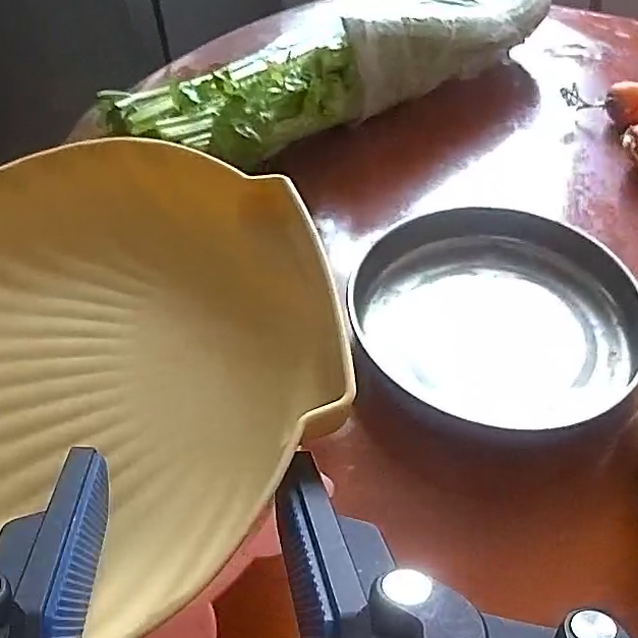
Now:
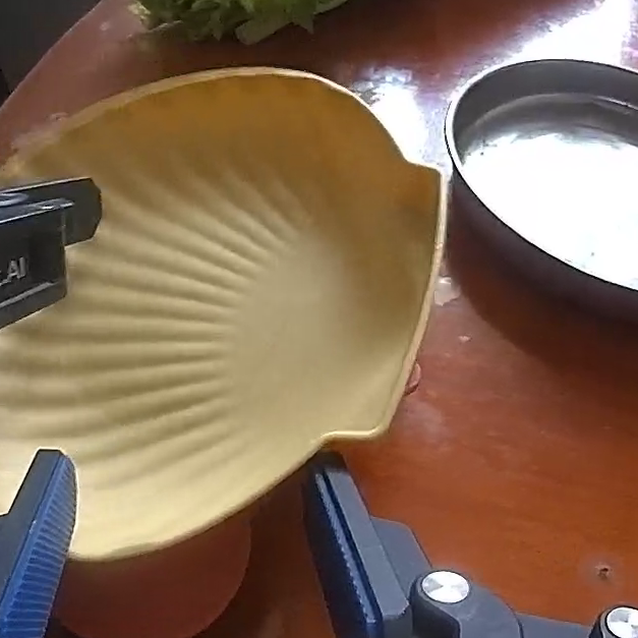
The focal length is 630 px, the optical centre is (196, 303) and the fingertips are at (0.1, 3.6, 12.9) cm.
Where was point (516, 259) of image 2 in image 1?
[402, 402]
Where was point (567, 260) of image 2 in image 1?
[442, 407]
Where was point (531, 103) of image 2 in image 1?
[434, 249]
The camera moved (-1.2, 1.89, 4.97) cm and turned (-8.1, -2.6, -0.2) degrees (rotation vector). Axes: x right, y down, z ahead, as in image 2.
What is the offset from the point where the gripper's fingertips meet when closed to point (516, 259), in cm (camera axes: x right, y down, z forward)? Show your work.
Same point in image 1: (402, 402)
Lens distortion: too large to triangulate
Estimated depth ≈ 18.0 cm
Right of the camera ≈ 10.1 cm
Down from the camera ≈ -1.4 cm
From the fingertips = (right, down, depth) - fingertips = (10.1, -1.4, 18.0) - (0.1, 3.6, 12.9) = (10.0, -5.0, 5.1) cm
Would the fingertips close on that exact spot? no
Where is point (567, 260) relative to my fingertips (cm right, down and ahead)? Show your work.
Same point in image 1: (442, 407)
Lens distortion: too large to triangulate
Estimated depth ≈ 15.9 cm
Right of the camera ≈ 10.7 cm
Down from the camera ≈ -1.2 cm
From the fingertips = (right, down, depth) - fingertips = (10.7, -1.2, 15.9) - (0.1, 3.6, 12.9) = (10.6, -4.8, 3.0) cm
Would the fingertips close on that exact spot? no
